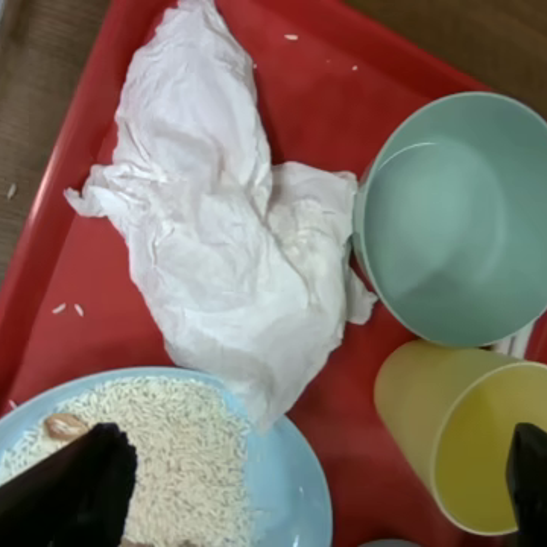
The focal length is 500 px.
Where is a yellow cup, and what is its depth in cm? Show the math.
Pixel: (458, 395)
Edges: (421, 480), (519, 362)
Span in the image = sqrt((519 - 421)^2 + (480 - 362)^2) = 153 px
Real span ≈ 6.3 cm
Depth = focal length * real span / span in the image = 500 * 6.3 / 153 = 20.6 cm
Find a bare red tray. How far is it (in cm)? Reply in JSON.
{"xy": [336, 107], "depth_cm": 25.6}
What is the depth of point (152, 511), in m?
0.25
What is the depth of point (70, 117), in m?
0.21
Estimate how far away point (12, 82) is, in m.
0.22
